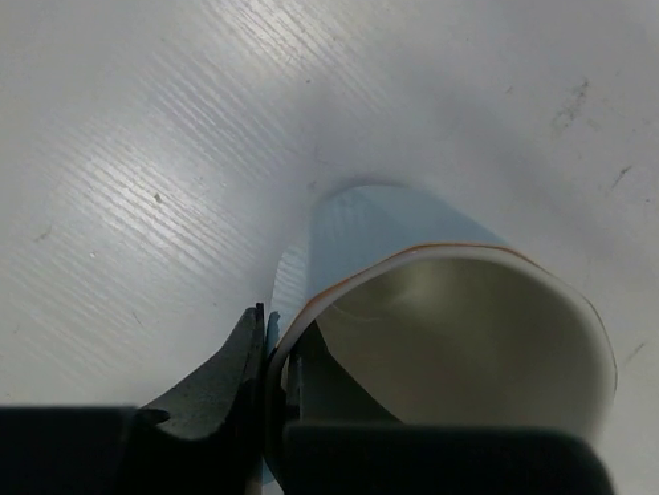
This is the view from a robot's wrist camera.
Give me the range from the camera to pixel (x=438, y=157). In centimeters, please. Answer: 22.2 cm.
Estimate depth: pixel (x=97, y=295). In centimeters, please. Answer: 22.8 cm.
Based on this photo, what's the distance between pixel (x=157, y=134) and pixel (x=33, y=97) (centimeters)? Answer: 5.1 cm.
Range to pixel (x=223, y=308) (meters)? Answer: 0.234 m.
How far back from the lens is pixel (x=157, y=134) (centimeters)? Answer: 21.2 cm.
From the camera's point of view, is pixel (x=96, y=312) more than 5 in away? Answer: Yes.
